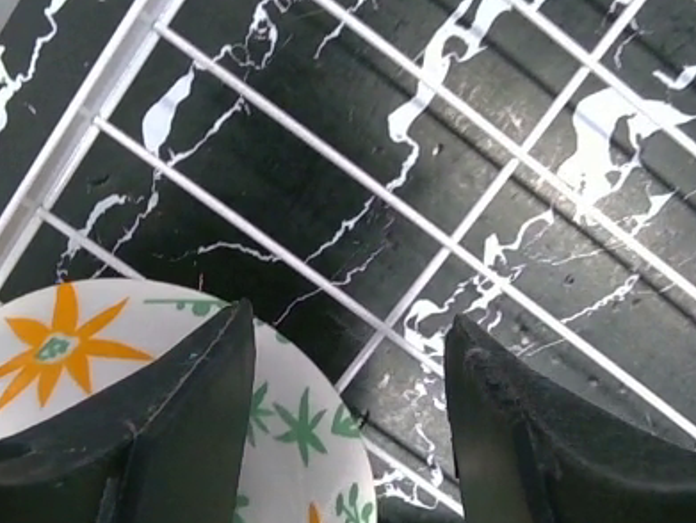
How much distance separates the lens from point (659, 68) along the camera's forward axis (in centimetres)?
19.9

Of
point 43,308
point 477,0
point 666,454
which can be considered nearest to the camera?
point 666,454

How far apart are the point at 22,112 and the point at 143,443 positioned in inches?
6.38

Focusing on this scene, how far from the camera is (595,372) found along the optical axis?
21.9 centimetres

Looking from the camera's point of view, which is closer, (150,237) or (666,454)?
(666,454)

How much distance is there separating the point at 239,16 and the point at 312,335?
0.098 meters

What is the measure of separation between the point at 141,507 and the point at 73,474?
1.4cm

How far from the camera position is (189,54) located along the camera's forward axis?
20.2cm

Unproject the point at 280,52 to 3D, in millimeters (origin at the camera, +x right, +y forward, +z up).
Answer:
(-20, 201, 61)

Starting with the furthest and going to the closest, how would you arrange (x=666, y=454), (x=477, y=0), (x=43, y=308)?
(x=477, y=0), (x=43, y=308), (x=666, y=454)

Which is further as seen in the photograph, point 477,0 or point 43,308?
point 477,0

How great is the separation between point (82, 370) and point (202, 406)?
0.048 m

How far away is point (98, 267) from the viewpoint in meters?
0.217

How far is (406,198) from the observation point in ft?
0.686

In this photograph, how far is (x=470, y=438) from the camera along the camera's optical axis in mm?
114

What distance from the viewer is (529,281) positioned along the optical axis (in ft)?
0.700

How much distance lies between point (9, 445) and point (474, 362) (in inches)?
2.64

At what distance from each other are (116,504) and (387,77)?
158 millimetres

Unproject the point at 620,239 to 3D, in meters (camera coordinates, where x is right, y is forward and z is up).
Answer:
(0.082, 0.210, 0.007)

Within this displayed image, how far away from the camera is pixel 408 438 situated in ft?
0.739

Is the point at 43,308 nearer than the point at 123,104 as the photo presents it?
Yes

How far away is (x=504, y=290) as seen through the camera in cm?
21.4

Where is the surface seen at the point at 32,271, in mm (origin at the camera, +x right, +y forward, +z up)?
(-98, 217, -3)
